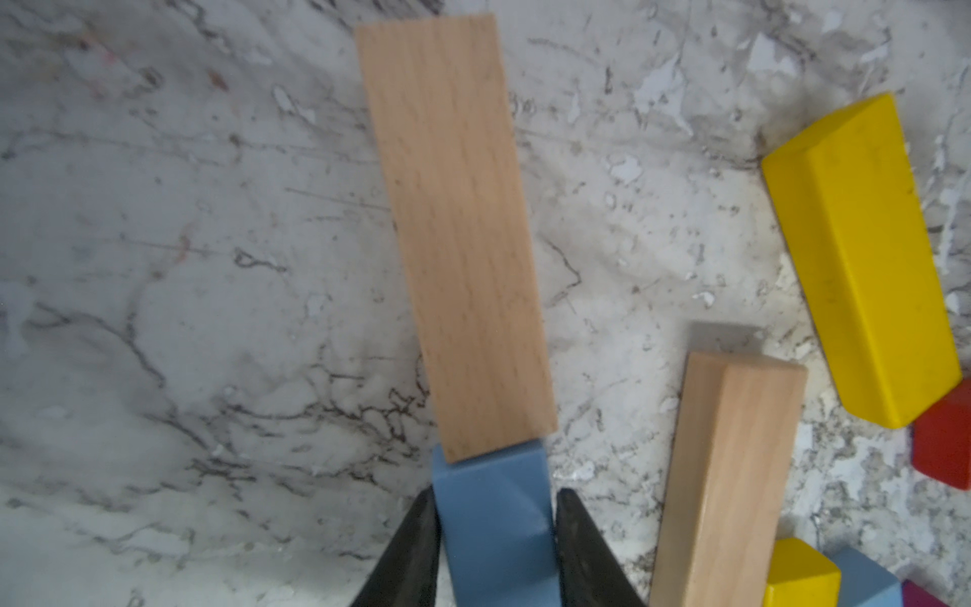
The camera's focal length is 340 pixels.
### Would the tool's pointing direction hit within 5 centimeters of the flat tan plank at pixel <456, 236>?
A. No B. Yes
A

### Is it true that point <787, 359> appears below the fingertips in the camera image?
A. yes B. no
B

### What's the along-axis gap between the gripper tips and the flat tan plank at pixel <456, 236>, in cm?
1.2 centimeters

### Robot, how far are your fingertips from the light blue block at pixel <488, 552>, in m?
0.013 meters

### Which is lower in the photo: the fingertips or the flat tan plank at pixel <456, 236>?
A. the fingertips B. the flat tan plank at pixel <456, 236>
A

